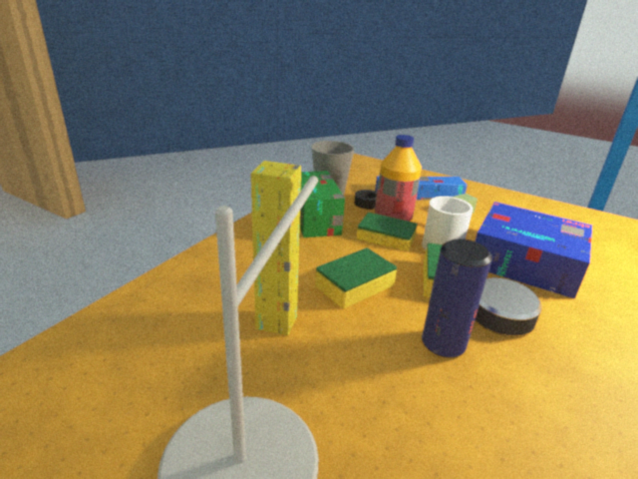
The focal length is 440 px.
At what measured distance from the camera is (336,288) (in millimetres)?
581

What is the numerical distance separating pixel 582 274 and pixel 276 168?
17.75 inches

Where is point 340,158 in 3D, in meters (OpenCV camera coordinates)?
(0.040, -0.152, 0.828)

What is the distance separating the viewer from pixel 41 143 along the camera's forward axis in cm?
224.8

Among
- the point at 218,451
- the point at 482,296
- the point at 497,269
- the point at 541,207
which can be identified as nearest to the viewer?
the point at 218,451

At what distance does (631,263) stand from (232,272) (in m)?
0.714

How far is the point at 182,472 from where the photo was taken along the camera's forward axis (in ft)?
1.206

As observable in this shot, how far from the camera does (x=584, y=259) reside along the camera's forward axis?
0.604 meters

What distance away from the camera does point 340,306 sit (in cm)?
58.6

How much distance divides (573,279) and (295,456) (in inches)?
18.16

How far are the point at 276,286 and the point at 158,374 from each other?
0.513 feet

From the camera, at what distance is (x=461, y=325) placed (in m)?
0.488

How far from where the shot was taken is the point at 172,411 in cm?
43.5

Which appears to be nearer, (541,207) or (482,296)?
(482,296)

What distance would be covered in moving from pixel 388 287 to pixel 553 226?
288mm

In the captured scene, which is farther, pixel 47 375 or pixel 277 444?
pixel 47 375

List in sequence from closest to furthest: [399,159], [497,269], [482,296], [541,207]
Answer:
1. [482,296]
2. [497,269]
3. [399,159]
4. [541,207]

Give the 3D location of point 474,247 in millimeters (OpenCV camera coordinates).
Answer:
(165, 9, 472)

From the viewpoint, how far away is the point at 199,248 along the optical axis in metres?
0.698

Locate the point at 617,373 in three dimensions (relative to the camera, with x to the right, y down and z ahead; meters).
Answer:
(0.342, 0.153, 0.507)

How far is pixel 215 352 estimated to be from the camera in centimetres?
50.6

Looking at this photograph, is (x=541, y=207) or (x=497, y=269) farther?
(x=541, y=207)

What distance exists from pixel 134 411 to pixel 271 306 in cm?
17.6
